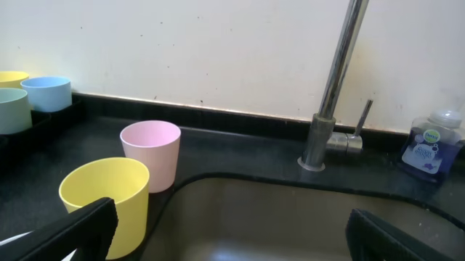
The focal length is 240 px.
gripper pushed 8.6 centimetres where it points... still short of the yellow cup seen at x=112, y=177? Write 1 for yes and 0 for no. 1
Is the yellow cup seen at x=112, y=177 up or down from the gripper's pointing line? down
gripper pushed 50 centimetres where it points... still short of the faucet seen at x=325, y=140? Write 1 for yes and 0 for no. 0
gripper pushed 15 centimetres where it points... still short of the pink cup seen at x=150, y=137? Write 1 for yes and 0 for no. 1
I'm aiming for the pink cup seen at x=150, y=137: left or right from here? left
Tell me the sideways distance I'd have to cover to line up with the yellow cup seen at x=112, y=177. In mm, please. left: 139 millimetres
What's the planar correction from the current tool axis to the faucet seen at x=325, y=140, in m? right: 0.158 metres, down: 0.132 metres
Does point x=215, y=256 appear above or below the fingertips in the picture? below
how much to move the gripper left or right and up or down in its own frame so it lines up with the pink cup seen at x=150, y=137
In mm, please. left: 129 millimetres, down: 103 millimetres
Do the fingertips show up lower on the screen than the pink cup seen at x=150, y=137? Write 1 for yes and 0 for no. 1
